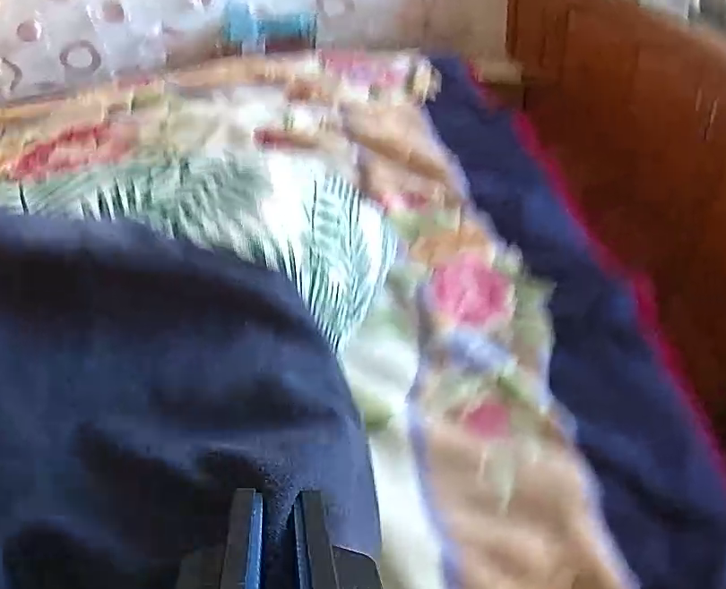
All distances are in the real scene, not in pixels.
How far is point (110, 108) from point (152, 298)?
3.529 ft

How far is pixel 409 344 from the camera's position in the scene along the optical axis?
600 mm

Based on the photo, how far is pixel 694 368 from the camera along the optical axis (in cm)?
105.7

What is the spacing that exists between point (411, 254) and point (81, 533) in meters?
0.594

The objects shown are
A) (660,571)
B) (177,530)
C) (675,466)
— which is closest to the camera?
(177,530)

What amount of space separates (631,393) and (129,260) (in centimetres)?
51.6

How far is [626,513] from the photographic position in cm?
44.1

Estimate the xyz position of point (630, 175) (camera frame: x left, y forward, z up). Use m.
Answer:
(-0.688, 1.278, 0.316)

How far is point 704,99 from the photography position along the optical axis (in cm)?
96.6

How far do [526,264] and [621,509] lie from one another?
34.6 cm

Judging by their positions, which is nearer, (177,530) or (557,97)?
(177,530)

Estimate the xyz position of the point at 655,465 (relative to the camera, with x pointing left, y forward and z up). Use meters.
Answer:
(-0.298, 0.477, -0.157)

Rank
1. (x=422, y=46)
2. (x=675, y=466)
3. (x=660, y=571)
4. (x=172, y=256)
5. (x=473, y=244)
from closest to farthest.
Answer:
(x=172, y=256) → (x=660, y=571) → (x=675, y=466) → (x=473, y=244) → (x=422, y=46)

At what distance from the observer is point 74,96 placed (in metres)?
1.168

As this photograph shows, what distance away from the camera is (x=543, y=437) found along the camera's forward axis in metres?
0.506

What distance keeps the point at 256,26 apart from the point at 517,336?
154.4cm

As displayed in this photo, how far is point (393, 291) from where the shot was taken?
0.660 m

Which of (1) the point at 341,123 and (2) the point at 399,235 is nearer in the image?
(2) the point at 399,235

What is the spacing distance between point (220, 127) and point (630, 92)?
3.278ft

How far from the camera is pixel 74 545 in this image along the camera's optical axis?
15.2 cm

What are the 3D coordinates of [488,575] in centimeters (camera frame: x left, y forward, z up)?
(-11.0, 40.5, -22.5)

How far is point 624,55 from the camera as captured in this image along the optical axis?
48.01 inches

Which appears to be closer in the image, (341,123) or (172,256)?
(172,256)
